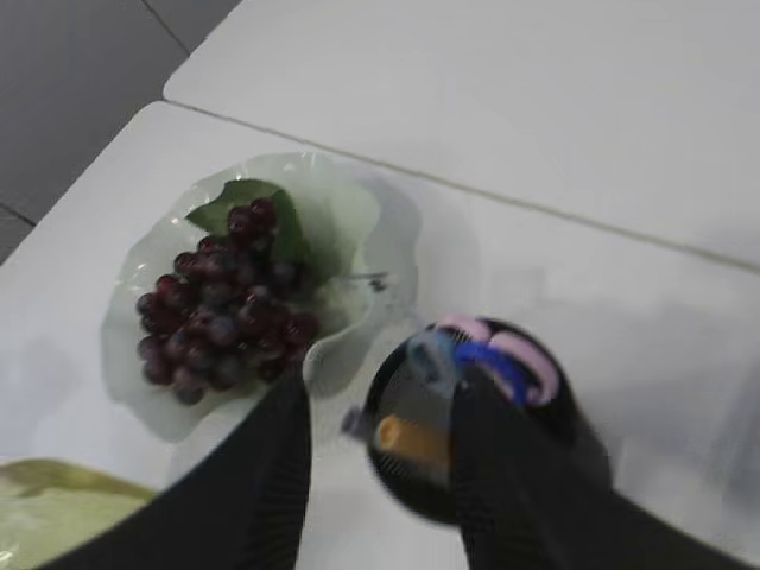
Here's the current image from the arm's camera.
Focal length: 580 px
Current distance from fingertips to the grape at pixel (227,314), in cm? Answer in a sentence.
=> The separation between the fingertips and the grape at pixel (227,314) measures 25.6 cm.
What two moves in the plane at right angles to the fingers would put the TCP in line with the orange-tipped stick at pixel (410,438), in cm? Answer in a sentence.
=> To aim the arm at the orange-tipped stick at pixel (410,438), jog it 1.3 cm to the right and 6.9 cm down.
Let me know the depth of the orange-tipped stick at pixel (410,438). I need it in cm. Answer in a sentence.
=> The depth of the orange-tipped stick at pixel (410,438) is 20.7 cm.
Distance from the end of the fingers to the scissors at pixel (499,358), please. I need it in cm. Answer in a sentence.
=> From the fingertips, the distance to the scissors at pixel (499,358) comes to 9.5 cm.
